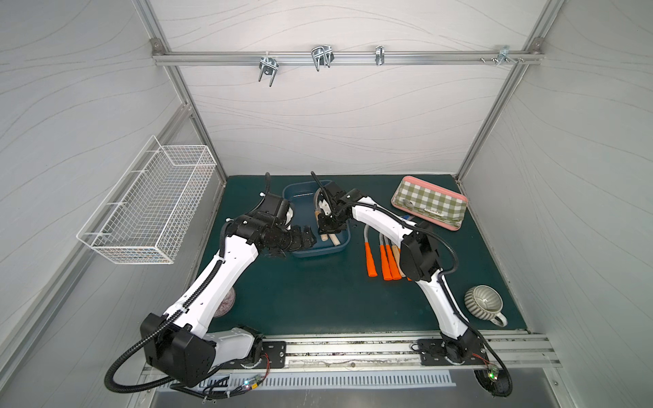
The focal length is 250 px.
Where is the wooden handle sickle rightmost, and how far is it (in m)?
(335, 240), 0.993 m
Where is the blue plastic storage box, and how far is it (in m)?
(300, 194), 1.135 m
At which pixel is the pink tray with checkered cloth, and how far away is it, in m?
(440, 206), 1.120 m
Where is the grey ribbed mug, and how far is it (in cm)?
(485, 302), 84.8 cm
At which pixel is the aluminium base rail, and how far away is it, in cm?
(319, 352), 76.3 cm
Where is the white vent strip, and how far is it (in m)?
(384, 377), 0.719 m
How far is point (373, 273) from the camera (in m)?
0.905
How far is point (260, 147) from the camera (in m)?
1.139
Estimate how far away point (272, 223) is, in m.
0.581
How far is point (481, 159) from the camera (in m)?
1.123
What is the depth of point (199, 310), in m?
0.414
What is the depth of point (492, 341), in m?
0.788
